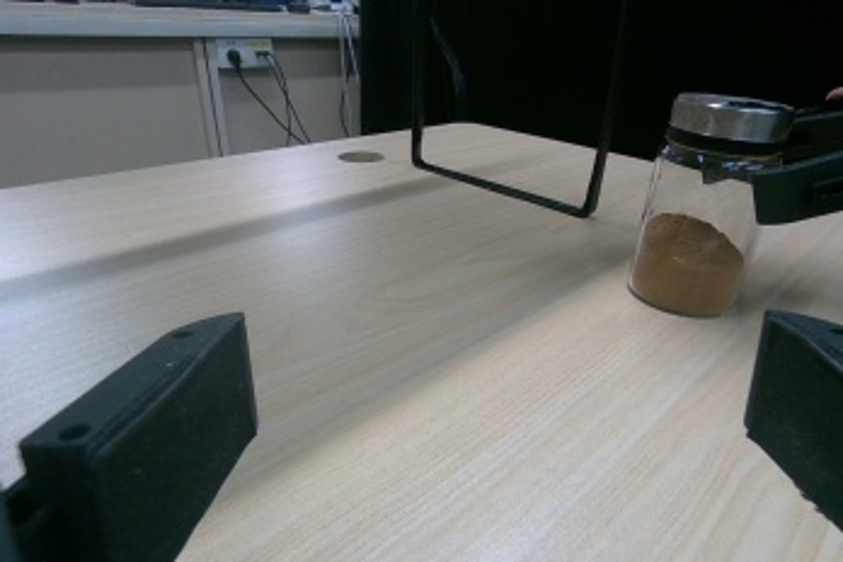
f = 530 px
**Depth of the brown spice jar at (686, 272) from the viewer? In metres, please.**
0.274 metres.

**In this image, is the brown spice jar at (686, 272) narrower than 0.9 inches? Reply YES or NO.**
NO.

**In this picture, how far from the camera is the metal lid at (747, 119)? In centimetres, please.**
23.6 centimetres.

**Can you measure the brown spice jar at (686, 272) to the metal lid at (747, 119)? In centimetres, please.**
7.9 centimetres.

